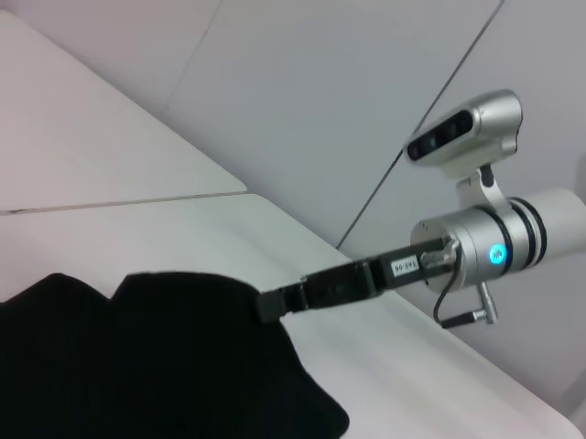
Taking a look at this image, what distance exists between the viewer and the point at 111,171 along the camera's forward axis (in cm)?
64.3

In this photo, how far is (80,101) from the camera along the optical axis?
78.9cm

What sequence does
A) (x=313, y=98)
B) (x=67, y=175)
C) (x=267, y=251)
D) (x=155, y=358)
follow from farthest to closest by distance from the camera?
(x=313, y=98) > (x=267, y=251) > (x=67, y=175) > (x=155, y=358)

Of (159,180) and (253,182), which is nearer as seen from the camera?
(159,180)

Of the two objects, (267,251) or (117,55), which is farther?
(117,55)

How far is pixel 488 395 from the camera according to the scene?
680mm

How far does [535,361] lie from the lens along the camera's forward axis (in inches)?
31.85

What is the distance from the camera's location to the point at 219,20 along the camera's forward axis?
2.944 feet

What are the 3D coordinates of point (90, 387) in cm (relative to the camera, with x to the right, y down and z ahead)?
(-11.5, 9.7, 33.0)

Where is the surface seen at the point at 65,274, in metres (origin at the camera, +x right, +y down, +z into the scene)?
(-0.160, 0.038, 0.407)

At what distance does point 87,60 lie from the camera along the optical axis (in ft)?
3.213

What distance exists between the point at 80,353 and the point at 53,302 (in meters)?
0.048

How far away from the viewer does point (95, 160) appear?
2.109 feet

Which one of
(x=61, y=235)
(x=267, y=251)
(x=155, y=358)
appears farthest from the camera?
(x=267, y=251)

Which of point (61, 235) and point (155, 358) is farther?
point (61, 235)

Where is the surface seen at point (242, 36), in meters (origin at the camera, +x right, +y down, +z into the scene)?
(-0.071, -0.296, 0.889)

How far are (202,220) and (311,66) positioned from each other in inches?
13.34

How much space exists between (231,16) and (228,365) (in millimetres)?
650

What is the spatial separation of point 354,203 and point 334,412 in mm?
469

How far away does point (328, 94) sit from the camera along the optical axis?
33.83 inches

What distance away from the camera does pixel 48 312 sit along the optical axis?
0.365 m

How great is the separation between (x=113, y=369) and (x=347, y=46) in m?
0.640

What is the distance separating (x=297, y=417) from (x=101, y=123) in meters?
0.518
